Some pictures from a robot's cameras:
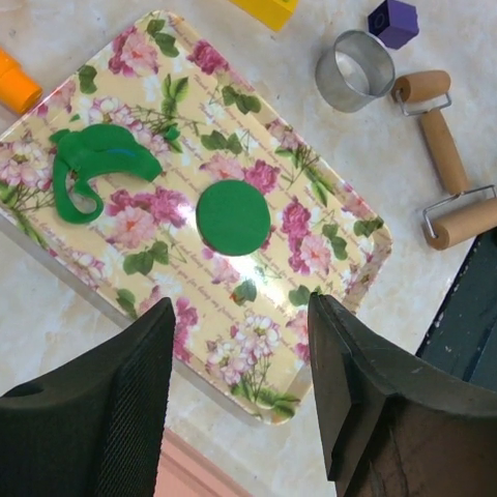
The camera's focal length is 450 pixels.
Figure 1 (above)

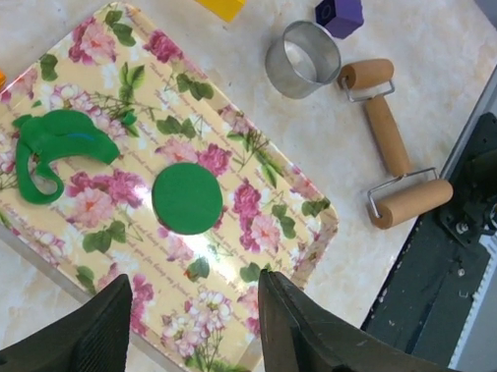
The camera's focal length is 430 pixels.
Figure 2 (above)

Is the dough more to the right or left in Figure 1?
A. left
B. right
A. left

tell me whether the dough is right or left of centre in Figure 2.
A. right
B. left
B. left

